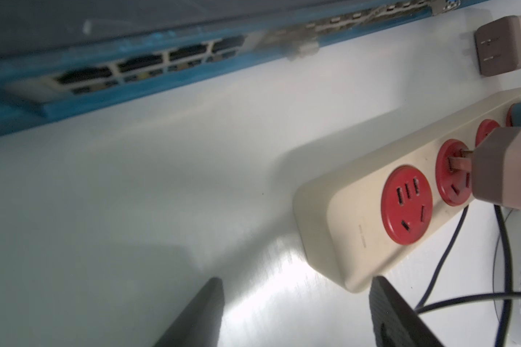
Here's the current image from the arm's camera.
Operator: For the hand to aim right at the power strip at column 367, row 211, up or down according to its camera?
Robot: up
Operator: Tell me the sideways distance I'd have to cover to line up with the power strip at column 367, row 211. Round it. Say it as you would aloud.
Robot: three centimetres to the right
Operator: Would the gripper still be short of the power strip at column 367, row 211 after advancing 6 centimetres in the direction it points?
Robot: no
